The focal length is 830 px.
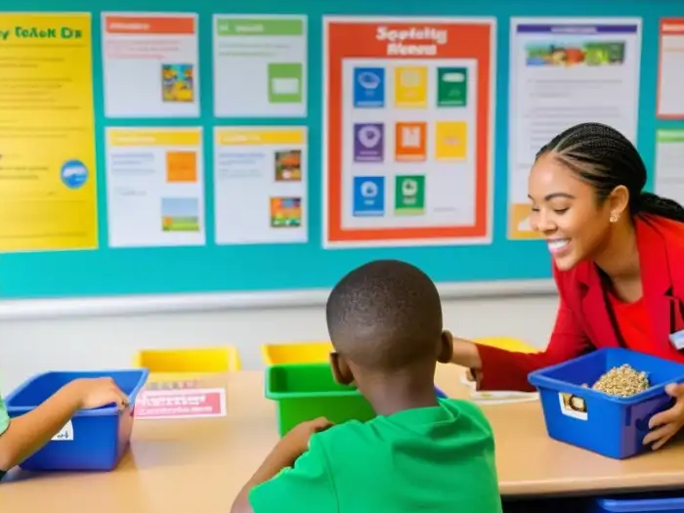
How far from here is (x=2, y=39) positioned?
10.2 ft

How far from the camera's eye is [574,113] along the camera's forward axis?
3.53 meters

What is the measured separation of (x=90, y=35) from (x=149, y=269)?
0.93 meters

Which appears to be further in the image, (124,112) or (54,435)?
(124,112)

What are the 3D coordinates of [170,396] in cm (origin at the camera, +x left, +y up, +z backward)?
(44, -36, -211)

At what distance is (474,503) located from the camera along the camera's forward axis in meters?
1.29

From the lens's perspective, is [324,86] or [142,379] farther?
[324,86]

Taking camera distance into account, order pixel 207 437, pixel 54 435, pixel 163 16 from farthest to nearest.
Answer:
pixel 163 16
pixel 207 437
pixel 54 435

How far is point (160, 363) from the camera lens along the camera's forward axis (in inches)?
117

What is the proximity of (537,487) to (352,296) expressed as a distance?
0.55 meters

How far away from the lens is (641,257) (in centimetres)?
179

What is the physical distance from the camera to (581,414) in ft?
5.66

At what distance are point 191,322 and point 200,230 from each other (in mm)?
382

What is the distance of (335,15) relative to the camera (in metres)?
3.30

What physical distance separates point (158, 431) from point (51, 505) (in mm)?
444

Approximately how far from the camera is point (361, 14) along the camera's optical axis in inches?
130

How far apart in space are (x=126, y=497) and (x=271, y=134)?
2041 millimetres

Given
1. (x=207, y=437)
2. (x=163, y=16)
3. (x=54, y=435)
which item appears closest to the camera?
(x=54, y=435)

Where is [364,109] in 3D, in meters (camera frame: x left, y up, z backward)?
(-0.09, 0.59, -3.37)

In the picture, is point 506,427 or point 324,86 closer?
point 506,427

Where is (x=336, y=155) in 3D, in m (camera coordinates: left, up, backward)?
(0.02, 0.41, -3.38)

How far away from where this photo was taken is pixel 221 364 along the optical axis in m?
3.04

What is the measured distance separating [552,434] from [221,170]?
6.24 ft
